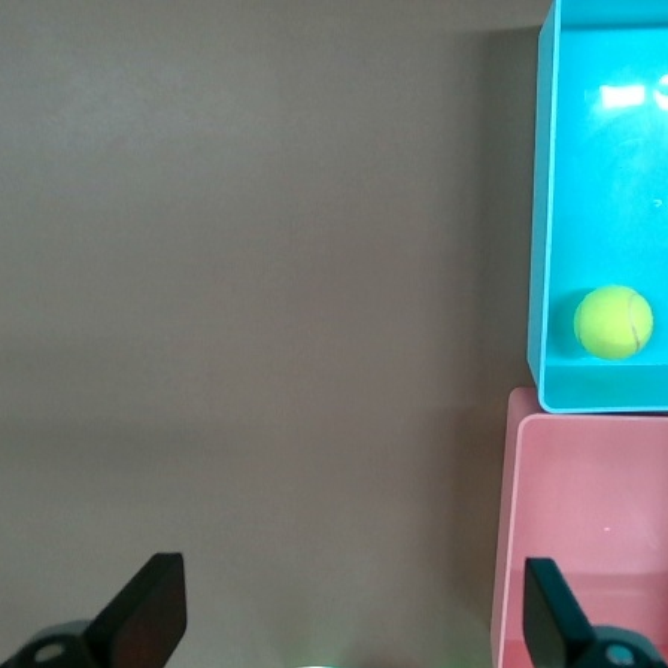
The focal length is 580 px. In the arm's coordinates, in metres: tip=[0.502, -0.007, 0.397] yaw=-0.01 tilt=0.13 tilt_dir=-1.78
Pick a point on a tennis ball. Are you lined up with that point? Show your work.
Tennis ball: at (615, 321)
Going straight down, the gripper lands at: (391, 331)
Error right in the picture ≈ 0.182 m
Error up in the picture ≈ 0.012 m
Picture right, in the arm's axes = (cos(yaw), sin(yaw)) = (cos(-0.01), sin(-0.01)) = (1.000, -0.010)
Picture up, in the arm's axes = (-sin(yaw), cos(yaw)) = (0.010, 1.000)
Move = error right × picture right + error up × picture up = 0.182 × (1.000, -0.010) + 0.012 × (0.010, 1.000) = (0.182, 0.010) m
New position = tip + move = (0.502, -0.007) + (0.182, 0.010) = (0.684, 0.003) m
Distance to move = √(0.182² + 0.010²) = 0.182 m
Lined up (within 0.02 m)? 0.182 ≥ 0.02, so no
